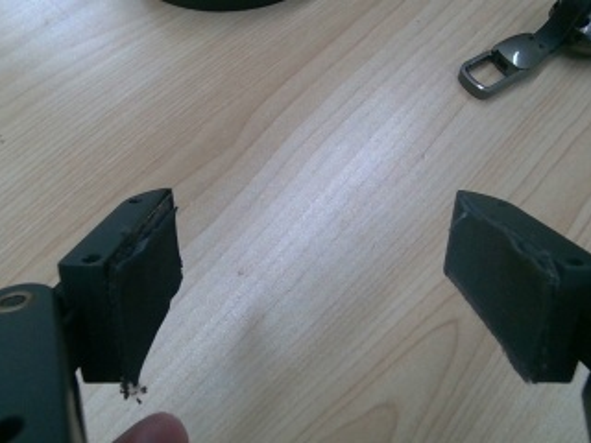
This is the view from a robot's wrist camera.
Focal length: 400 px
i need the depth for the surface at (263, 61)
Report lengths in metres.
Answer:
0.207 metres.
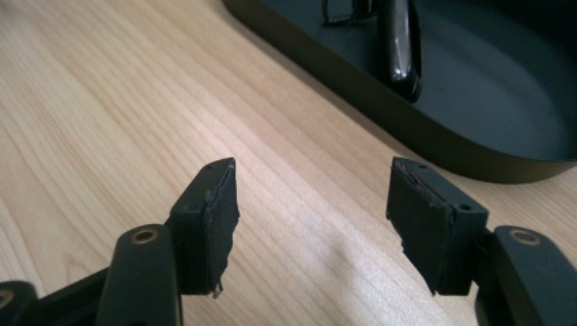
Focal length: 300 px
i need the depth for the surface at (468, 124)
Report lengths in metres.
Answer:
0.179 metres.
